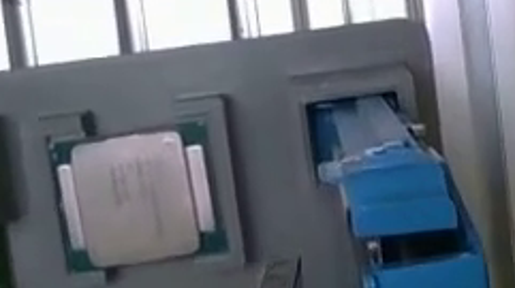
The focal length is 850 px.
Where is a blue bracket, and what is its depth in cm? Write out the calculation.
Location: (424, 274)
Opposite edges: (359, 268), (477, 238)
Size in the image = sqrt((477 - 359)^2 + (268 - 238)^2) = 122 px
Actual size: about 2.1 cm
Depth = focal length * actual size / size in the image = 850 * 2.1 / 122 = 14.6 cm
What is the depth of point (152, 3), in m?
0.307
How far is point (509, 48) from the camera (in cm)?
30.8
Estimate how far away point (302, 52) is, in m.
0.303
